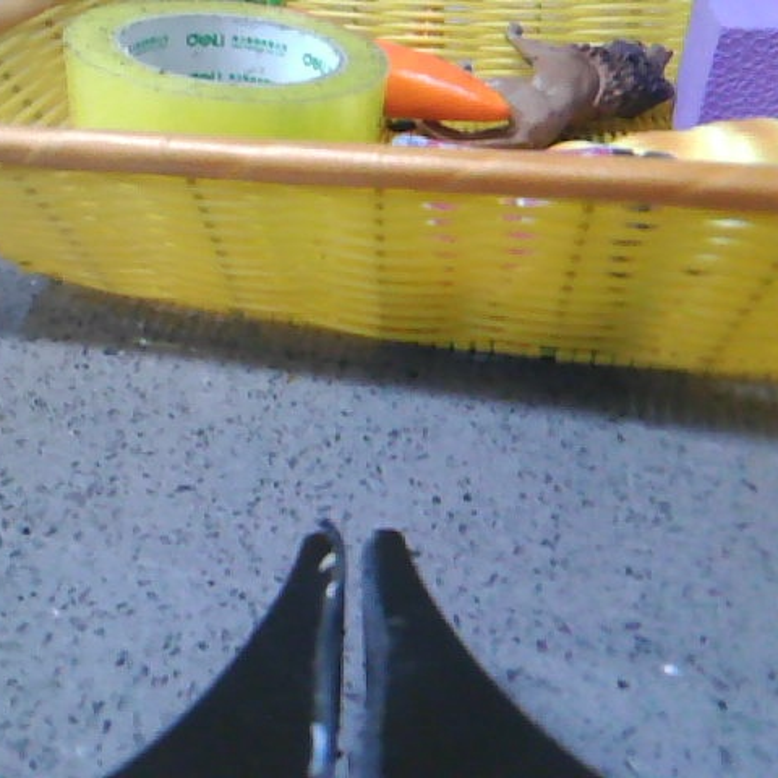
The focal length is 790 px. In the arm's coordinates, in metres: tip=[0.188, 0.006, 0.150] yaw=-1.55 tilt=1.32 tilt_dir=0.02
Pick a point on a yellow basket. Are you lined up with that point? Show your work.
Yellow basket: at (655, 263)
Where the gripper would land if it went straight down: (356, 751)
Error right in the picture ≈ 0.070 m
Error up in the picture ≈ 0.081 m
Picture right, in the arm's axes = (cos(yaw), sin(yaw)) = (cos(-1.55), sin(-1.55)) = (0.021, -1.000)
Picture up, in the arm's axes = (-sin(yaw), cos(yaw)) = (1.000, 0.021)
Move = error right · picture right + error up · picture up = 0.070 · (0.021, -1.000) + 0.081 · (1.000, 0.021) = (0.082, -0.068) m
Target = tip + move = (0.188, 0.006) + (0.082, -0.068) = (0.270, -0.062) m
Length of the move = √(0.082² + (-0.068)²) = 0.107 m
Lined up (within 0.02 m)? 0.107 ≥ 0.02, so no
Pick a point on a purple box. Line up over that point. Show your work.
Purple box: at (759, 57)
Where the gripper would land if it went straight down: (356, 751)
Error right in the picture ≈ 0.156 m
Error up in the picture ≈ 0.224 m
Picture right, in the arm's axes = (cos(yaw), sin(yaw)) = (cos(-1.55), sin(-1.55)) = (0.021, -1.000)
Picture up, in the arm's axes = (-sin(yaw), cos(yaw)) = (1.000, 0.021)
Move = error right · picture right + error up · picture up = 0.156 · (0.021, -1.000) + 0.224 · (1.000, 0.021) = (0.227, -0.151) m
Target = tip + move = (0.188, 0.006) + (0.227, -0.151) = (0.415, -0.145) m
Length of the move = √(0.227² + (-0.151)²) = 0.273 m
Lined up before moving (within 0.02 m)? 0.273 ≥ 0.02, so no
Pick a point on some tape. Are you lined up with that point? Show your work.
Tape: at (201, 49)
Where the gripper would land if it went straight down: (356, 751)
Error right in the picture ≈ -0.052 m
Error up in the picture ≈ 0.255 m
Picture right, in the arm's axes = (cos(yaw), sin(yaw)) = (cos(-1.55), sin(-1.55)) = (0.021, -1.000)
Picture up, in the arm's axes = (-sin(yaw), cos(yaw)) = (1.000, 0.021)
Move = error right · picture right + error up · picture up = -0.052 · (0.021, -1.000) + 0.255 · (1.000, 0.021) = (0.254, 0.057) m
Target = tip + move = (0.188, 0.006) + (0.254, 0.057) = (0.442, 0.063) m
Length of the move = √(0.254² + 0.057²) = 0.260 m
Lined up (within 0.02 m)? 0.260 ≥ 0.02, so no
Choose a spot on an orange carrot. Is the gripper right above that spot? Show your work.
Orange carrot: at (428, 88)
Where the gripper would land if it went straight down: (356, 751)
Error right in the picture ≈ 0.038 m
Error up in the picture ≈ 0.257 m
Picture right, in the arm's axes = (cos(yaw), sin(yaw)) = (cos(-1.55), sin(-1.55)) = (0.021, -1.000)
Picture up, in the arm's axes = (-sin(yaw), cos(yaw)) = (1.000, 0.021)
Move = error right · picture right + error up · picture up = 0.038 · (0.021, -1.000) + 0.257 · (1.000, 0.021) = (0.258, -0.033) m
Target = tip + move = (0.188, 0.006) + (0.258, -0.033) = (0.446, -0.027) m
Length of the move = √(0.258² + (-0.033)²) = 0.260 m
Lined up (within 0.02 m)? 0.260 ≥ 0.02, so no
